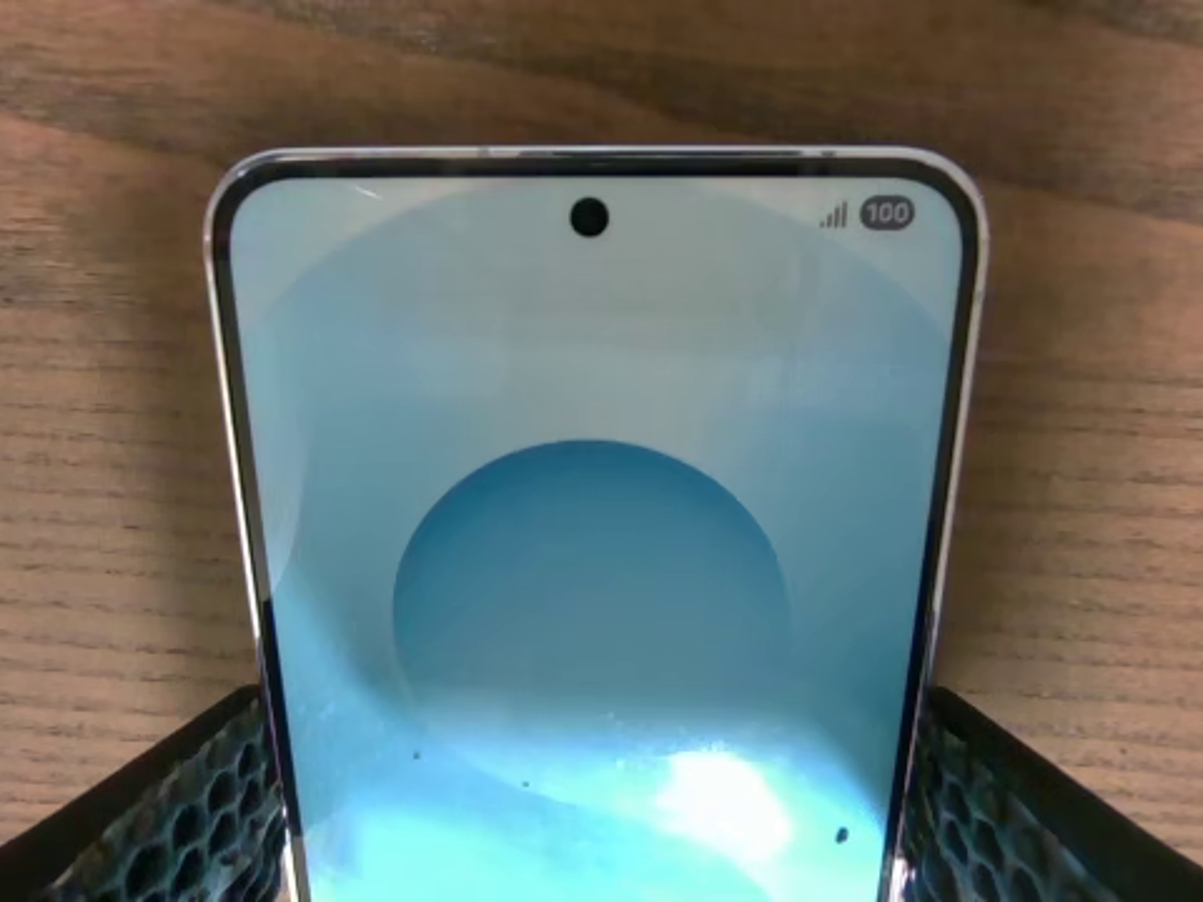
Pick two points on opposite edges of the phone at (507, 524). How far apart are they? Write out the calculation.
Actual span ≈ 6.8 cm
Opposite edges: (241, 524), (948, 524)
Span in pixels = 948 - 241 = 707 px
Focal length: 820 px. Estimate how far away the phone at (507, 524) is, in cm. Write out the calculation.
Depth = focal length · actual span / span in pixels = 820 · 6.8 / 707 = 7.9 cm
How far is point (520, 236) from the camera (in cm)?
7.0
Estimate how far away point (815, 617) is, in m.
0.081
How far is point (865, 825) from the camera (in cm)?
8.8
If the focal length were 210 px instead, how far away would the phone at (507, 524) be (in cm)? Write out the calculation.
Depth = focal length · actual span / span in pixels = 210 · 6.8 / 707 = 2.0 cm
